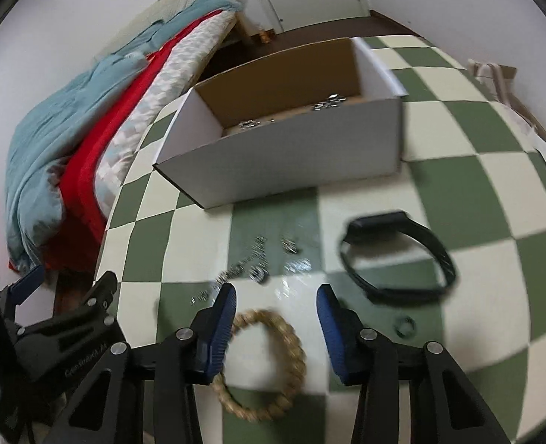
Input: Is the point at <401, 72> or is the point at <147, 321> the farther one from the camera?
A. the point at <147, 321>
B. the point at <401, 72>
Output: B
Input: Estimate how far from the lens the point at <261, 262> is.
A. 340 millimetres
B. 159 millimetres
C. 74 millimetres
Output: B
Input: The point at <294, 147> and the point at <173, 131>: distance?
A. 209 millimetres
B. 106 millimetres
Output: B
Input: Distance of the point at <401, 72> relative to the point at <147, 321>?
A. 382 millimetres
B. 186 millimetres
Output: A
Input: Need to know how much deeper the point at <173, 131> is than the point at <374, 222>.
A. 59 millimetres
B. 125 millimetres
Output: A
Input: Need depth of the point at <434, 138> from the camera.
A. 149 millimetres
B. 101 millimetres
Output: A
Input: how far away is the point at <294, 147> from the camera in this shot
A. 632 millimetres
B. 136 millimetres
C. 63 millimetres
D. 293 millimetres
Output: B
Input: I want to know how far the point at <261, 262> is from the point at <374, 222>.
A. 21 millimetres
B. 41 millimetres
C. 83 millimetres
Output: C
